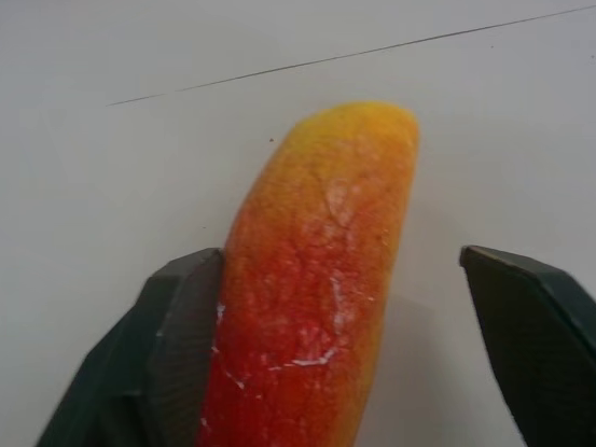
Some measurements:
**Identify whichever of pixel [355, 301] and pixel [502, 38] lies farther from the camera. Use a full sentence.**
Ranking pixel [355, 301] and pixel [502, 38] by depth, the farther comes out as pixel [502, 38].

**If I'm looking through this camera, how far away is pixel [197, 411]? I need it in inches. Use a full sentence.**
Along the camera's viewing axis, pixel [197, 411] is 3 in out.

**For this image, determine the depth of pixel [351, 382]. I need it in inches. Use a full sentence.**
The distance between the lens and pixel [351, 382] is 3 in.

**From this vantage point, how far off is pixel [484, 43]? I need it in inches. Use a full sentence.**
Pixel [484, 43] sits 7 in from the camera.

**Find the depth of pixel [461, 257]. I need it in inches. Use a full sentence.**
Pixel [461, 257] appears at a camera distance of 4 in.

